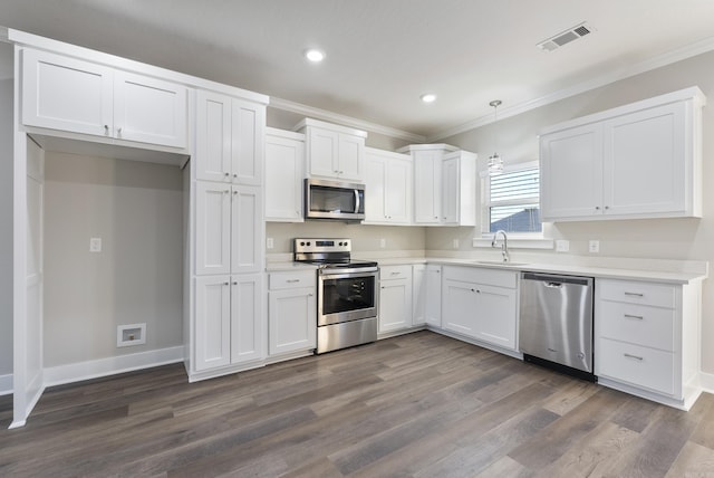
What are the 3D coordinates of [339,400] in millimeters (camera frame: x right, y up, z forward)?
(-127, -1187, 2475)

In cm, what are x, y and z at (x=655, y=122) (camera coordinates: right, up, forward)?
(233, 91, 263)

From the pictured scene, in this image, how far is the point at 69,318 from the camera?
9.16ft

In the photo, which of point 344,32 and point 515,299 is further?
point 515,299

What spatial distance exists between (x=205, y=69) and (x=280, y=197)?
1.33 metres

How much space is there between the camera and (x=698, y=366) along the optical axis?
8.59 feet

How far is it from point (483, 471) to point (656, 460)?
3.19ft

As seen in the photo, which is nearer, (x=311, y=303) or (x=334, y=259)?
(x=311, y=303)

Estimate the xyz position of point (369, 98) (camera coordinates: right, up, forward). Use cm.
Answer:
(14, 156, 374)

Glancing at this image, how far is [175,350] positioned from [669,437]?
3808mm

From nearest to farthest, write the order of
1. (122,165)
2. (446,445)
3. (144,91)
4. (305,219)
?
(446,445) < (144,91) < (122,165) < (305,219)

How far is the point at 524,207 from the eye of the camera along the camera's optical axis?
389cm

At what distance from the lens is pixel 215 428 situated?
2.11 m

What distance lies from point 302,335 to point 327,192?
1.53 m

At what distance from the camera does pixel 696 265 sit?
263 centimetres

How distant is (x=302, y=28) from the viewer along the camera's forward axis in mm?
2475

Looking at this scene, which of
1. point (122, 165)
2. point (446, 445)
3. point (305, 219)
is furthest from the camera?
point (305, 219)

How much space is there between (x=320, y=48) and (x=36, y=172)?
2.32 metres

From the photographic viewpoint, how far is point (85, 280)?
112 inches

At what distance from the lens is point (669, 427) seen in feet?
6.97

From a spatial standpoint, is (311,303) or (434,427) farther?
(311,303)

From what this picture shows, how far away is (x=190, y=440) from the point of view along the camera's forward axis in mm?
1986

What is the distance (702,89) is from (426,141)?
9.89 feet
